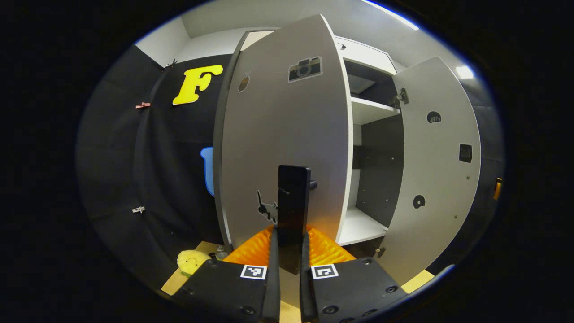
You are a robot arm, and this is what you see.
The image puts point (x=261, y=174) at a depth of 15.5cm.
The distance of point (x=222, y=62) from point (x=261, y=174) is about 38.6cm.
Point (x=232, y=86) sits 17.2cm from the camera.
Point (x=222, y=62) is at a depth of 27.7cm.
